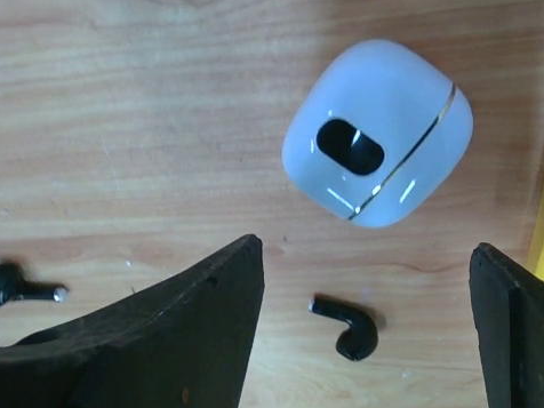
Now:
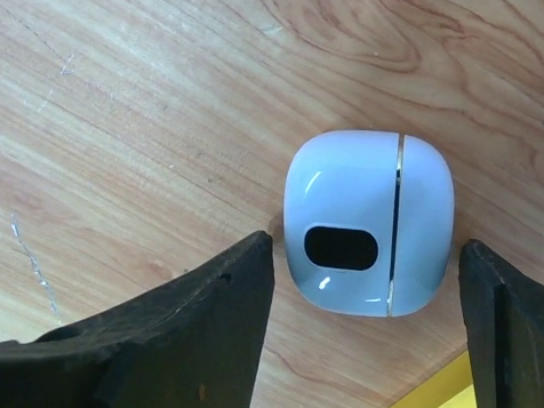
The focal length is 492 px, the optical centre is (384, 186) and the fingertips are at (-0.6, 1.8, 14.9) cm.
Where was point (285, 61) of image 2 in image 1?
[205, 30]
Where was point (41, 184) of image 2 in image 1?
[160, 237]
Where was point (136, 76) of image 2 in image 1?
[140, 121]
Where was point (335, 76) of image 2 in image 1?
[243, 11]
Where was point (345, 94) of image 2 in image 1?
[267, 17]
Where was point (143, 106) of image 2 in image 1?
[162, 139]
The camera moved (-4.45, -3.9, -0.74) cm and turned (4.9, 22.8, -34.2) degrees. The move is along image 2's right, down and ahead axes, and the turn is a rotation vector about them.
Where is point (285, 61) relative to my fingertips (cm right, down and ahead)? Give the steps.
Same point in image 1: (205, 30)
Lens distortion: small
Corrected for the turn = (205, 30) rotated by (-4.9, -22.8, 34.2) degrees = (100, -102)
Disparity in x = 100 - 285 = -185 px
Pixels from centre = 100 - 384 = -284 px
Depth = (focal length * move right - pixels from centre * move ahead) / disparity = (492 * (-4.45) - (-284) * (-0.74)) / (-185) = (-2189.4 - 210.16) / (-185) = -2399.56 / (-185) = 13.0 cm
Right of the camera = (x - centre x) * depth / focal length = (285 - 384) * 13.0 / 492 = -2.6 cm
Down from the camera = (y - centre y) * depth / focal length = (61 - 186) * 13.0 / 492 = -3.3 cm
From the fingertips = (right, down, depth) - fingertips = (-2.6, -3.3, 13.0) - (-0.6, 1.8, 14.9) = (-2.0, -5.1, -1.9) cm
Between the fingers? no
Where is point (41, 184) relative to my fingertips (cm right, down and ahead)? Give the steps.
Same point in image 1: (160, 237)
Lens distortion: small
Corrected for the turn = (160, 237) rotated by (-4.9, -22.8, 34.2) degrees = (-135, 50)
Disparity in x = -135 - 41 = -176 px
Pixels from centre = -135 - 384 = -519 px
Depth = (focal length * move right - pixels from centre * move ahead) / disparity = (492 * (-4.45) - (-519) * (-0.74)) / (-176) = (-2189.4 - 384.06) / (-176) = -2573.46 / (-176) = 14.6 cm
Right of the camera = (x - centre x) * depth / focal length = (41 - 384) * 14.6 / 492 = -10.2 cm
Down from the camera = (y - centre y) * depth / focal length = (184 - 186) * 14.6 / 492 = -0.1 cm
From the fingertips = (right, down, depth) - fingertips = (-10.2, -0.1, 14.6) - (-0.6, 1.8, 14.9) = (-9.6, -1.9, -0.3) cm
Between the fingers? no
